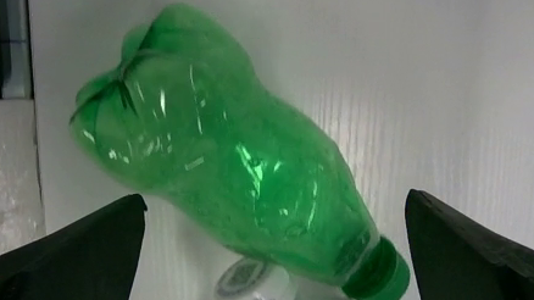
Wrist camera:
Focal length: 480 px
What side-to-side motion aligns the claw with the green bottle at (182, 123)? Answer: left 2.8 cm
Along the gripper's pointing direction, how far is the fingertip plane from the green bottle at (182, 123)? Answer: roughly 1.9 cm
